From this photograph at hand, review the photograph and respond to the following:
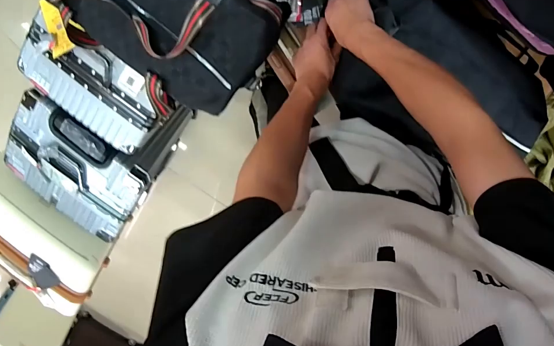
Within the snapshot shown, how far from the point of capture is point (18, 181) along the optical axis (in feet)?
2.885

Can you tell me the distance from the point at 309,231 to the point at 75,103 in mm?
728

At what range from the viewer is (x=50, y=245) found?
2.962 ft

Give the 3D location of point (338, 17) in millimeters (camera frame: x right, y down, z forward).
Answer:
(94, -238, 509)

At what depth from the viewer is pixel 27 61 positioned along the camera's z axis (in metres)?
0.722

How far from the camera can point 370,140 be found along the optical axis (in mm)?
539

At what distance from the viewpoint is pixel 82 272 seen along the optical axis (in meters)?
0.976

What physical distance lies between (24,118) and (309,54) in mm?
769

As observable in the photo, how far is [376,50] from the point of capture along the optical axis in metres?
0.428

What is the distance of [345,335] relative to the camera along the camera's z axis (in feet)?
0.717

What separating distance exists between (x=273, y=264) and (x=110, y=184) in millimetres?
711

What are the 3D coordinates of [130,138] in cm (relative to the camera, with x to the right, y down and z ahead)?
(-35.4, -7.6, 80.8)

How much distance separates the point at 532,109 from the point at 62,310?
148.2cm

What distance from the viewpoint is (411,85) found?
14.62 inches

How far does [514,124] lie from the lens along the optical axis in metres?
0.609

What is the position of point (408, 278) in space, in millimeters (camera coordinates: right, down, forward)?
(92, 78, 237)
